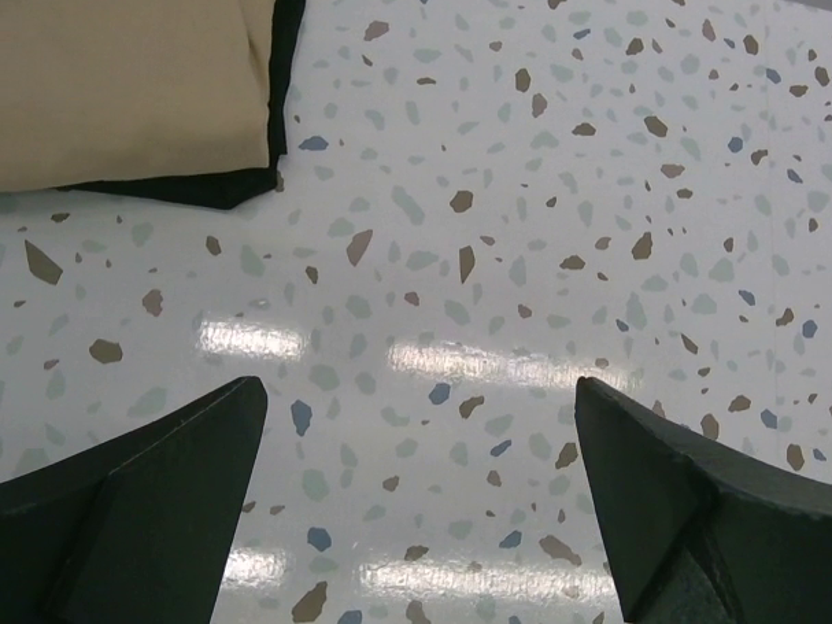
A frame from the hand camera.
- lateral correction for the tan t-shirt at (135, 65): left
